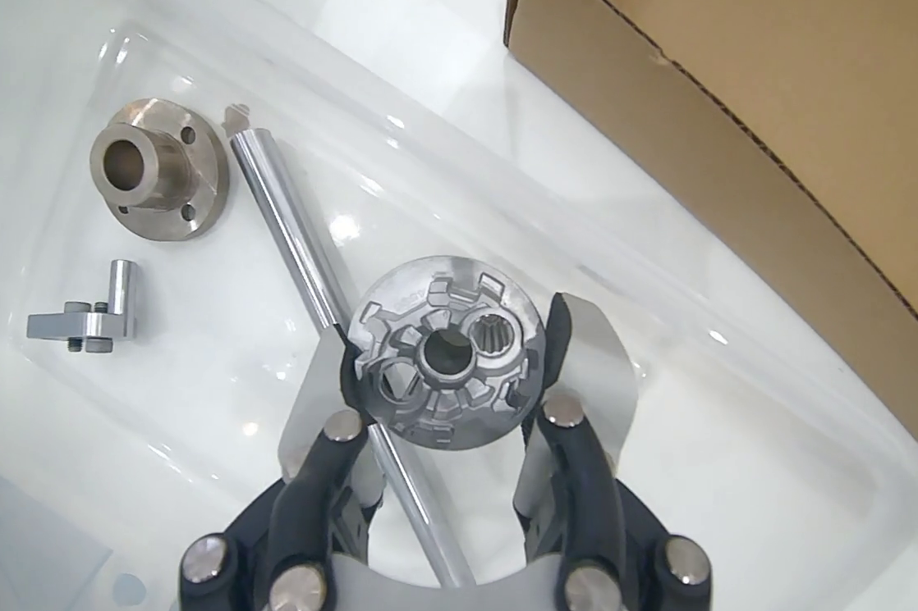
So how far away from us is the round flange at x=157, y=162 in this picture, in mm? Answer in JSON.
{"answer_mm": 143}
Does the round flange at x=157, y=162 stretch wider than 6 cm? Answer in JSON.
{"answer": false}
